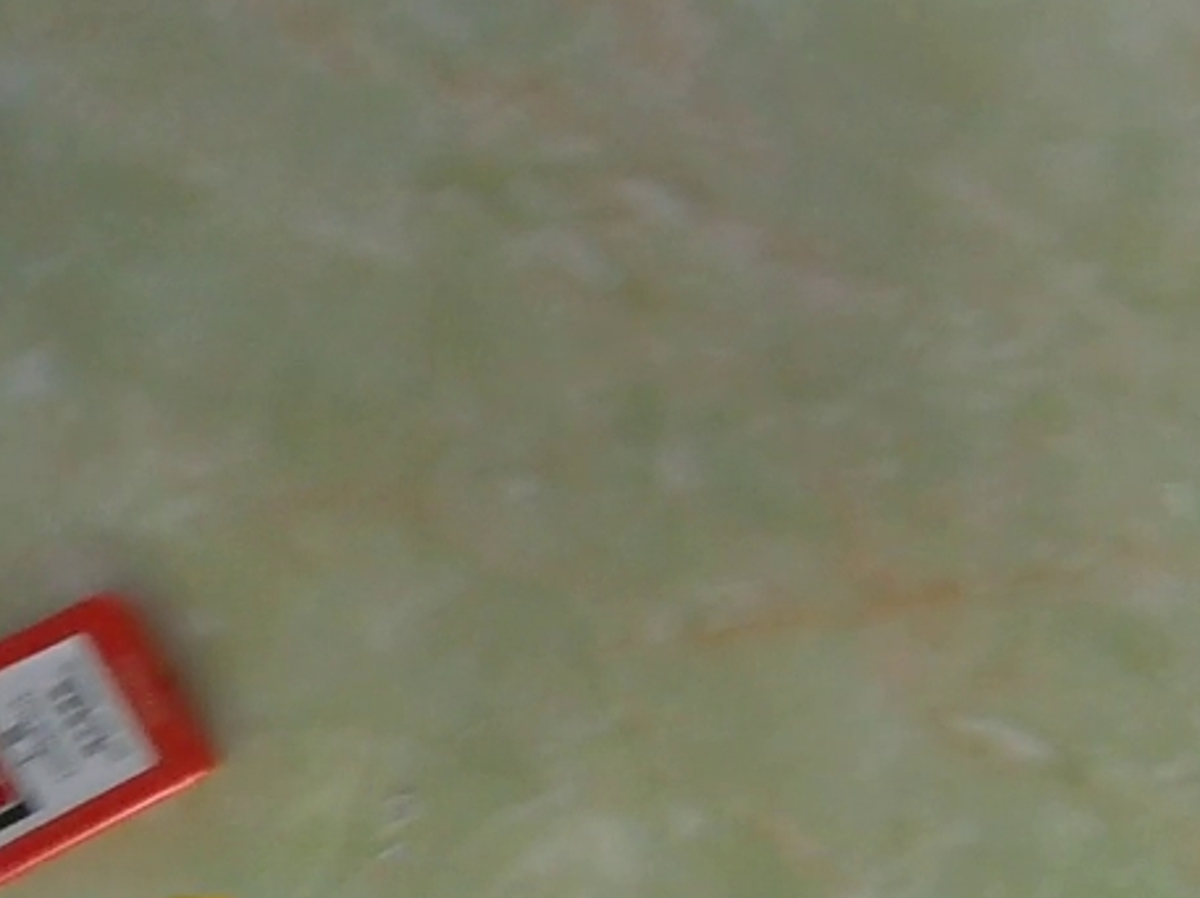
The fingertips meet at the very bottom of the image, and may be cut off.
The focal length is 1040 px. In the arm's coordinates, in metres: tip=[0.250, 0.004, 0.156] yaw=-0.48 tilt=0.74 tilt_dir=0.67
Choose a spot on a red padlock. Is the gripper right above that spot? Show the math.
Red padlock: at (43, 739)
Where the gripper would land: (538, 792)
Error right in the picture ≈ -0.090 m
Error up in the picture ≈ 0.011 m
Picture right, in the arm's axes = (cos(yaw), sin(yaw)) = (cos(-0.48), sin(-0.48)) = (0.887, -0.462)
Picture up, in the arm's axes = (-sin(yaw), cos(yaw)) = (0.462, 0.887)
Move = error right × picture right + error up × picture up = -0.090 × (0.887, -0.462) + 0.011 × (0.462, 0.887) = (-0.075, 0.051) m
Target = tip + move = (0.250, 0.004) + (-0.075, 0.051) = (0.175, 0.055) m
Length of the move = √((-0.075)² + 0.051²) = 0.091 m
Lined up (within 0.02 m)? 0.091 ≥ 0.02, so no
